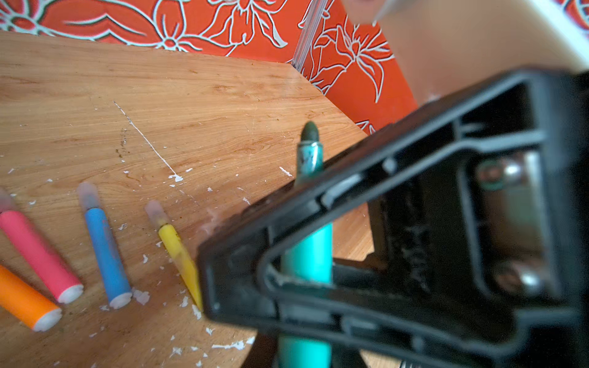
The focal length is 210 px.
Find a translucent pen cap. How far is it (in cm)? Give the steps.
Position in the image: (158, 217)
Edges: (149, 201), (163, 225)
Size in the image = sqrt((163 - 149)^2 + (225 - 201)^2) = 28 px
True size: about 3.3 cm
Distance from the camera = focal length * true size / size in the image = 210 * 3.3 / 28 = 24.8 cm
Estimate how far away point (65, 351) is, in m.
0.157
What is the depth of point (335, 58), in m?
0.745
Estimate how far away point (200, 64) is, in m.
0.511
